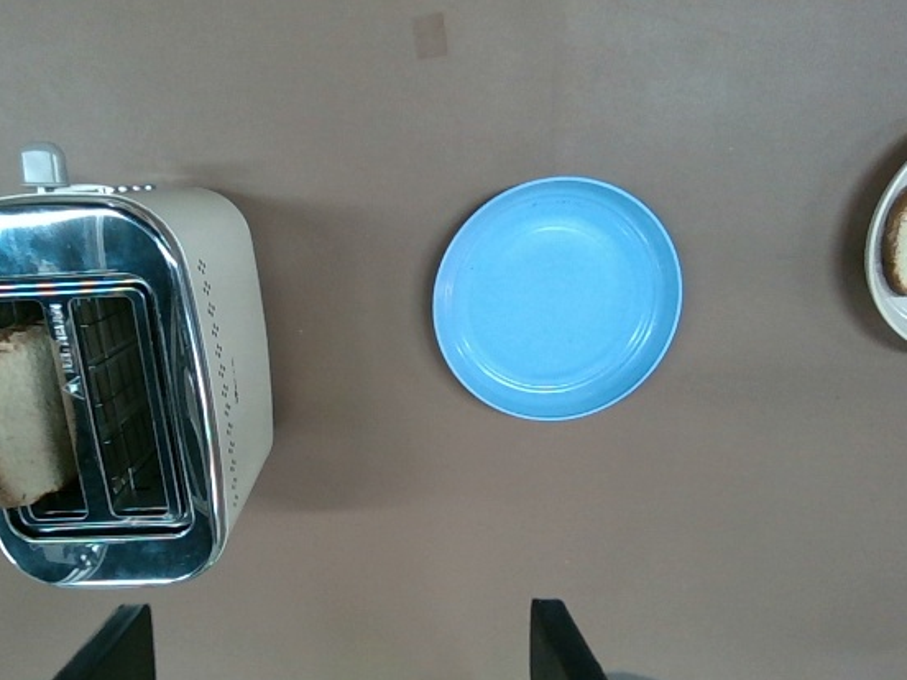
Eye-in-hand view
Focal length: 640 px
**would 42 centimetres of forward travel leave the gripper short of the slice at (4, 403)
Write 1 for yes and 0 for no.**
0

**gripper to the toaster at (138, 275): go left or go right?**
left

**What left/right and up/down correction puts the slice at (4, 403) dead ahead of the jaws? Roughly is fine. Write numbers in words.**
left: twenty centimetres; up: three centimetres

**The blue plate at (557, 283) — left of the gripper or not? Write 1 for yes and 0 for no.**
0

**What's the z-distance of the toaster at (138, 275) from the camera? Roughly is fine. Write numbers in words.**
thirty-five centimetres

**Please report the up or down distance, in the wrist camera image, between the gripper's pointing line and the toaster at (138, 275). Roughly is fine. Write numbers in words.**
up: ten centimetres

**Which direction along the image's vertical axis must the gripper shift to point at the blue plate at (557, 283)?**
up

